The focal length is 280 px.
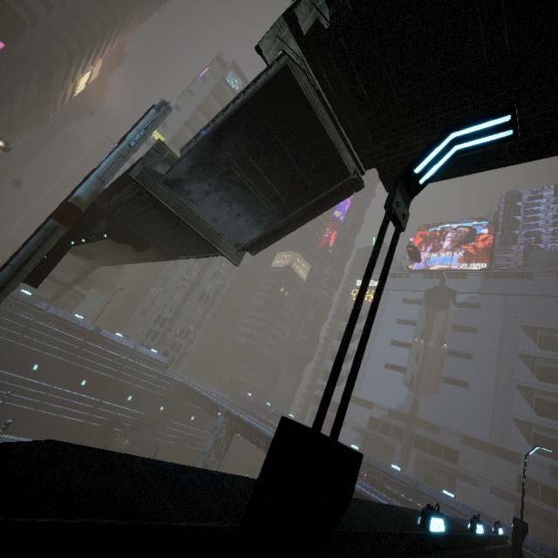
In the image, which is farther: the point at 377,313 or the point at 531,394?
the point at 377,313

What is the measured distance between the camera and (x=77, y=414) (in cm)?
3591

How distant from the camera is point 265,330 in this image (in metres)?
78.3

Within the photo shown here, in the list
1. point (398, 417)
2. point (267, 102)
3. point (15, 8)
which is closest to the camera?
point (267, 102)

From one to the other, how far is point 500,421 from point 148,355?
61.3 m

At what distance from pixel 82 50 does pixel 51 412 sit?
5855cm

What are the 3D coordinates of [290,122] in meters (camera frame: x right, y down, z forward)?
(0.38, -5.10, 9.09)

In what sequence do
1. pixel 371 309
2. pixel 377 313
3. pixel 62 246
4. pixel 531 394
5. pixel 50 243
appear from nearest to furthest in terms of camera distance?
pixel 371 309 < pixel 50 243 < pixel 62 246 < pixel 531 394 < pixel 377 313

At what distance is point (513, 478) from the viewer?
45.1 meters

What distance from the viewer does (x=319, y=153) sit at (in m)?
9.84

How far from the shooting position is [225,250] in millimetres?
12438

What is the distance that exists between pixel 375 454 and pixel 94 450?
228ft

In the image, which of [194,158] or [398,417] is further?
[398,417]

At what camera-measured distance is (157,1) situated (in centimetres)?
6266

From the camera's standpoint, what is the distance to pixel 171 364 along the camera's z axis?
58938 millimetres

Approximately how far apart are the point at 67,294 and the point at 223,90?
59.2 meters

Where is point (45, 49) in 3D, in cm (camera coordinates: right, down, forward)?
(-3689, -3633, 4412)

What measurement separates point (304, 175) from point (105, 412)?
43.2 meters

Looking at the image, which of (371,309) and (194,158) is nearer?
(371,309)

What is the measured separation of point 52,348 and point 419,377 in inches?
2963

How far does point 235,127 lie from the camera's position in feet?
30.0

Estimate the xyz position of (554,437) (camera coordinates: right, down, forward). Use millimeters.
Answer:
(44693, 25630, 45188)

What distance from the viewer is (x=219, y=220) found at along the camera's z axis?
460 inches
